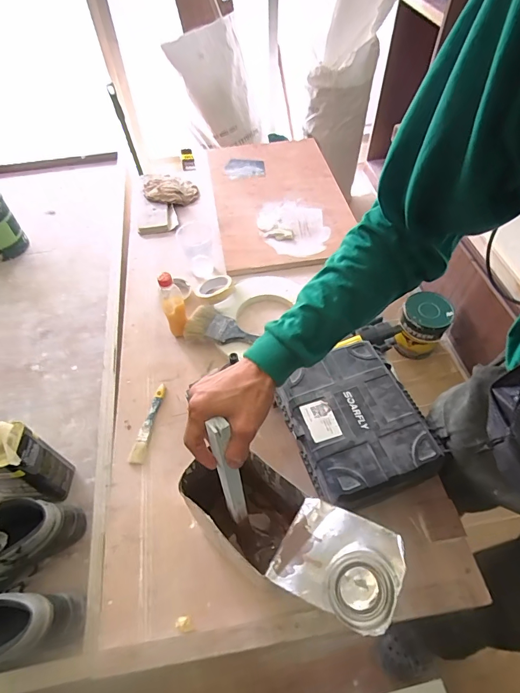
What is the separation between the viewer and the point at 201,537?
26.17 inches

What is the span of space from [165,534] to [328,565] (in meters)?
0.38

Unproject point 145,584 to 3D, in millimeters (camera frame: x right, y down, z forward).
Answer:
(-186, 388, 628)

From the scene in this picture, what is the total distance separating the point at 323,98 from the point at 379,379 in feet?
5.50

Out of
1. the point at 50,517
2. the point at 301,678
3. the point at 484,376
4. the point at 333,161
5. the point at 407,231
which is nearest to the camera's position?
the point at 407,231

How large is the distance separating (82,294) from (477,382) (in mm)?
1198

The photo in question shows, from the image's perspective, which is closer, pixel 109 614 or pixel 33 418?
pixel 109 614

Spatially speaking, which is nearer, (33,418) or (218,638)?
(218,638)

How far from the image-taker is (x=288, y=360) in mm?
401

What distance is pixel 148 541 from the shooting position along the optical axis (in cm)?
66.7

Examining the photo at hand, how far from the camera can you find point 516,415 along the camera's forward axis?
17.61 inches

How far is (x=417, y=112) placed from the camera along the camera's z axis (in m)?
0.30

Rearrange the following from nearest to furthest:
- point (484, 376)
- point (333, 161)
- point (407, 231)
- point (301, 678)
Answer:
1. point (407, 231)
2. point (484, 376)
3. point (301, 678)
4. point (333, 161)

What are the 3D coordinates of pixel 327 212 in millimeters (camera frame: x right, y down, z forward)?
(204, -405, 1166)

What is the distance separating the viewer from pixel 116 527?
2.257 feet

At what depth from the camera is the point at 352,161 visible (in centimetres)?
197.6

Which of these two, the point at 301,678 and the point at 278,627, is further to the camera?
the point at 301,678

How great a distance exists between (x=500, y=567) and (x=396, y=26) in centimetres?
224.5

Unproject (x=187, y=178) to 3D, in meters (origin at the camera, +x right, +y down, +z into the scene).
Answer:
(-0.247, -0.573, 1.316)

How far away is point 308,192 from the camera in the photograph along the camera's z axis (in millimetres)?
1223

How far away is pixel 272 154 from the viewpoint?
1359 millimetres

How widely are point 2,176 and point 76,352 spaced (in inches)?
41.63

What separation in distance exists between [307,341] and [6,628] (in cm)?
70.4
